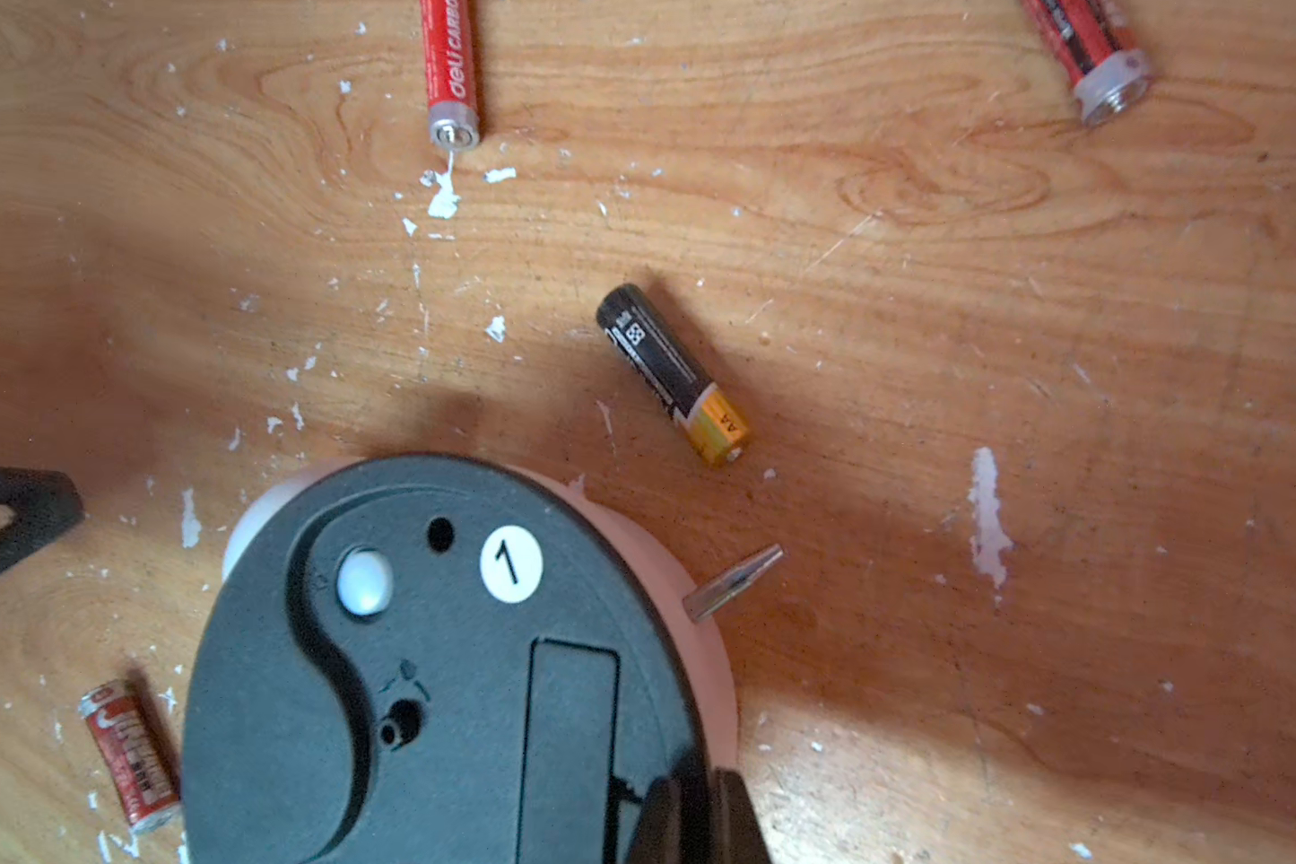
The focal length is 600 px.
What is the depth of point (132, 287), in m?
0.23
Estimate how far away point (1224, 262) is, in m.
0.12
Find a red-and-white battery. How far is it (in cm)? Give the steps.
Location: (131, 754)
Edges: (100, 686), (162, 824)
Apparent size = √((162 - 100)² + (824 - 686)²) = 151 px
Actual size ≈ 4.9 cm
Distance from the camera = focal length × actual size / apparent size = 600 × 4.9 / 151 = 19.5 cm
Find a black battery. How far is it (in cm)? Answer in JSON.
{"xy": [674, 372], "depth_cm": 14.5}
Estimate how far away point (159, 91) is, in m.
0.23
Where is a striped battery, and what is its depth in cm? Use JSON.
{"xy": [1068, 22], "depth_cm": 12.4}
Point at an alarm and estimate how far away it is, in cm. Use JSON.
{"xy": [413, 731], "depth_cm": 11.0}
